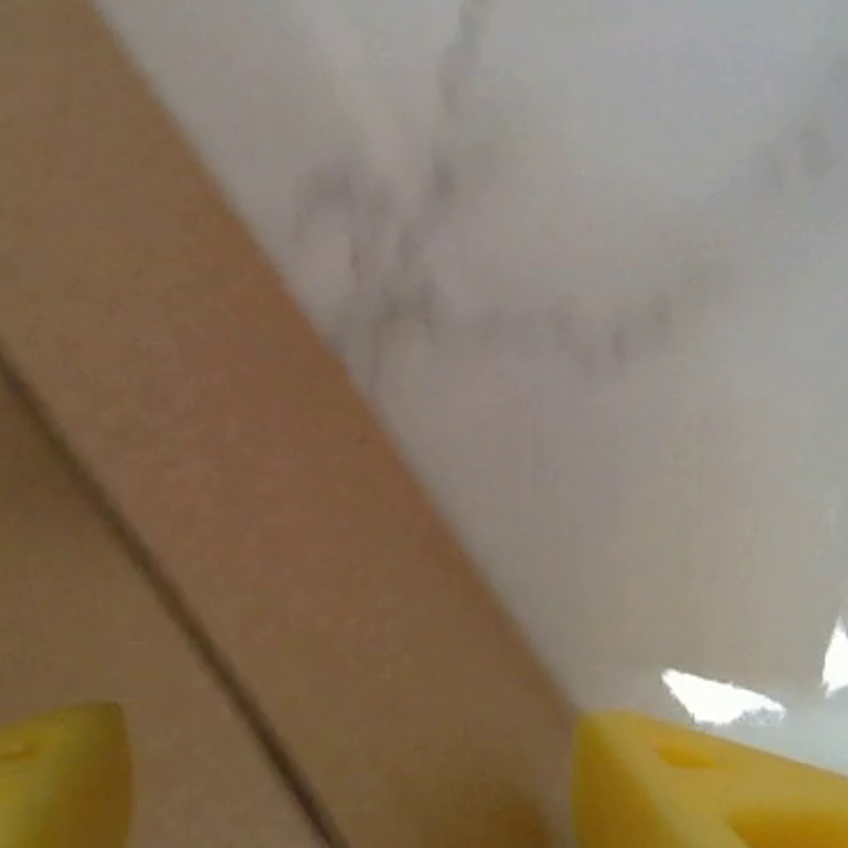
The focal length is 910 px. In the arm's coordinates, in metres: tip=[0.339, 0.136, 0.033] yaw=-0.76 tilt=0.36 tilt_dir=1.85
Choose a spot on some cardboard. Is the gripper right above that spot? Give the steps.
Cardboard: pixel (406, 700)
Going straight down, the gripper lands at: (376, 709)
Gap right in the picture ≈ 0.003 m
Gap up in the picture ≈ 0.000 m
Picture right, in the arm's axes = (cos(yaw), sin(yaw)) = (cos(-0.76), sin(-0.76)) = (0.725, -0.689)
Picture up, in the arm's axes = (-sin(yaw), cos(yaw)) = (0.689, 0.725)
Move = gap right × picture right + gap up × picture up = 0.003 × (0.725, -0.689) + 0.000 × (0.689, 0.725) = (0.002, -0.002) m
New position = tip + move = (0.339, 0.136) + (0.002, -0.002) = (0.341, 0.134) m
Length of the move = √(0.002² + (-0.002)²) = 0.003 m
Lined up (within 0.02 m)? 0.003 < 0.02, so yes
